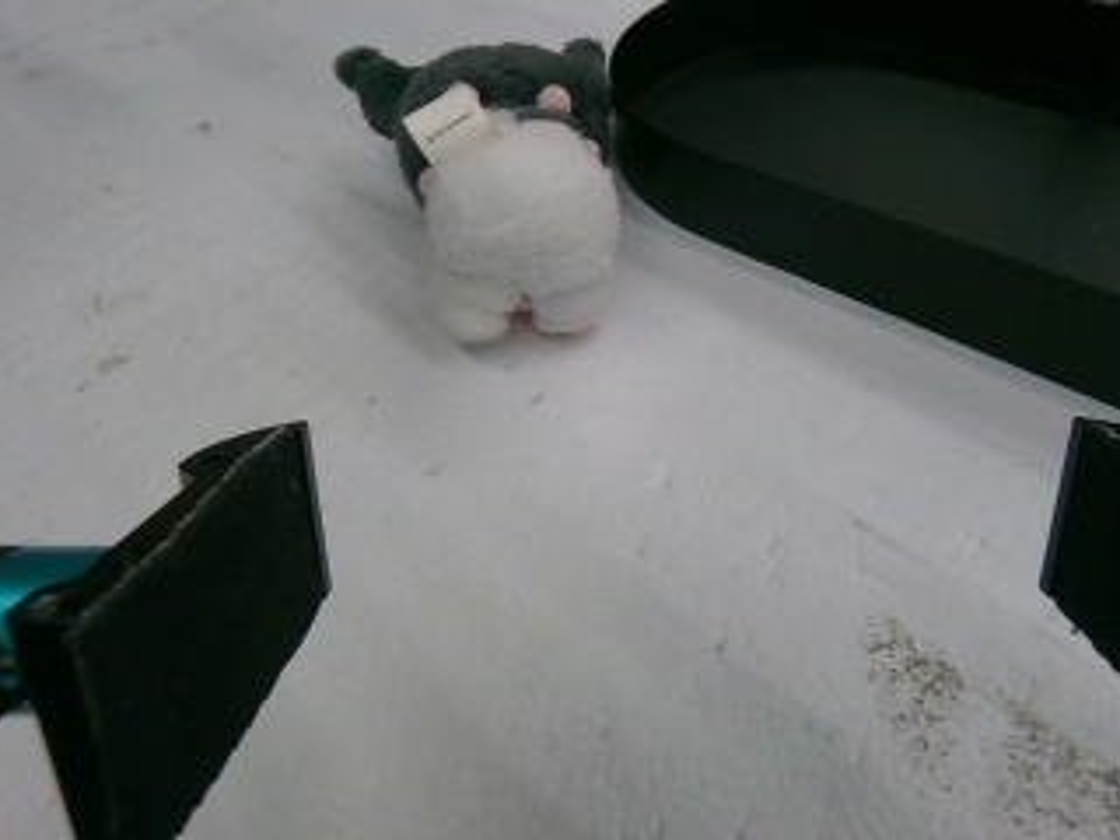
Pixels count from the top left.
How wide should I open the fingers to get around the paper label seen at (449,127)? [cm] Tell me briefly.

Around 1.7 centimeters, I'd say.

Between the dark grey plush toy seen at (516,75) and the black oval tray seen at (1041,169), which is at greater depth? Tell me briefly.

The farther one is the black oval tray.

